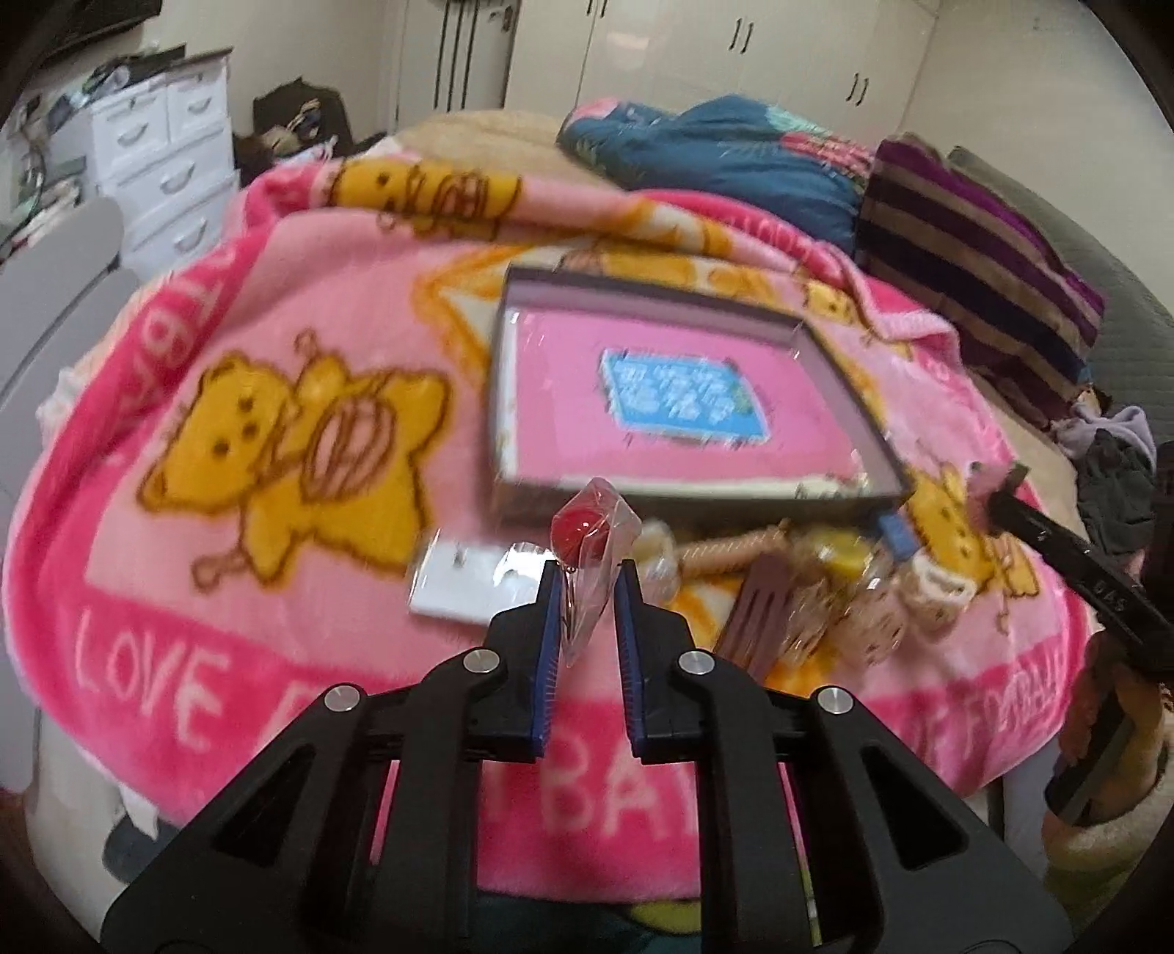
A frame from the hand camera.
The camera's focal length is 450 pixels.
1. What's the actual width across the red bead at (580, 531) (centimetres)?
1.5 centimetres
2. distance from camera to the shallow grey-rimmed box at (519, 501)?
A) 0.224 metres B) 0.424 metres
A
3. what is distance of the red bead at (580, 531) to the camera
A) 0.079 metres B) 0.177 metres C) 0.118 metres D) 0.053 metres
C
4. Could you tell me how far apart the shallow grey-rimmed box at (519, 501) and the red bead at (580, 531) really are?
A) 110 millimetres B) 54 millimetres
A
